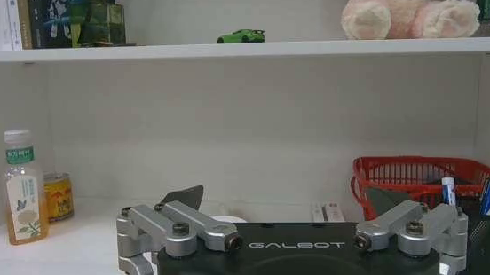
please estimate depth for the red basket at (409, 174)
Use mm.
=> It's 727 millimeters away.
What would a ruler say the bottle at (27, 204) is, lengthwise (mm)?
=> That's around 202 millimeters.
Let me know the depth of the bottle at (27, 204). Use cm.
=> The camera is 62.1 centimeters from the bottle at (27, 204).
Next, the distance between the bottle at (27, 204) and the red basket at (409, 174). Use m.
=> They're about 0.737 meters apart.
